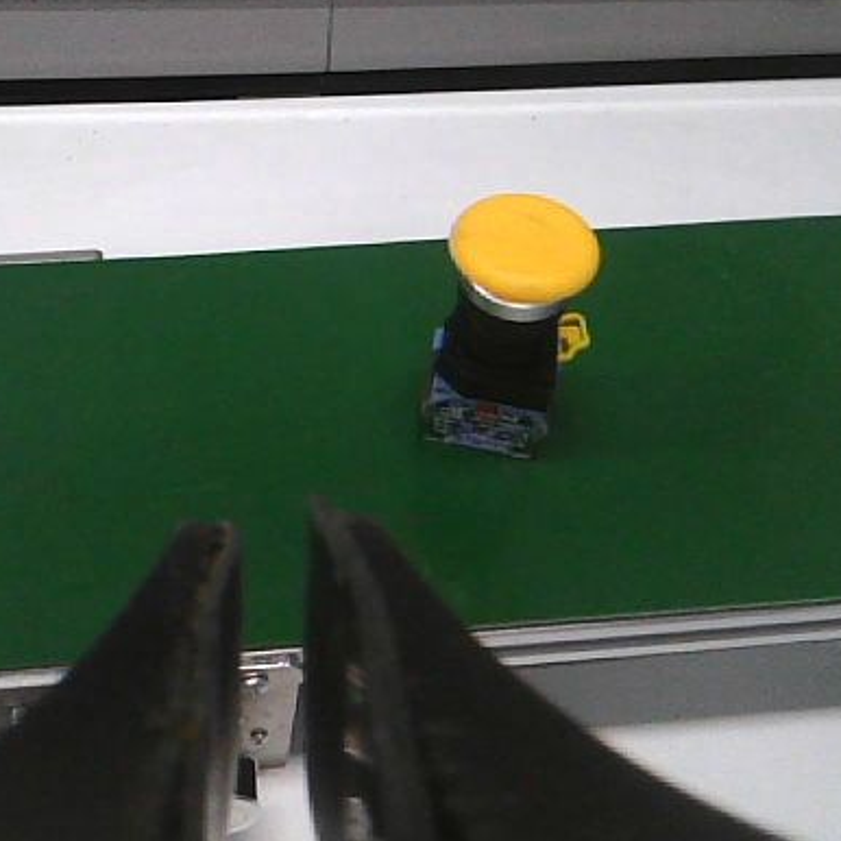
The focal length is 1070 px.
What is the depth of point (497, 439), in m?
0.316
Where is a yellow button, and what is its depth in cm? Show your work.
Location: (521, 247)
Edges: (452, 249), (598, 249)
Size in the image = 598 - 452 = 146 px
Actual size ≈ 3.8 cm
Distance from the camera = focal length · actual size / size in the image = 1070 · 3.8 / 146 = 27.8 cm
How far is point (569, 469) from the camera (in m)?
0.317
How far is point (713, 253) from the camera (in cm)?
38.0
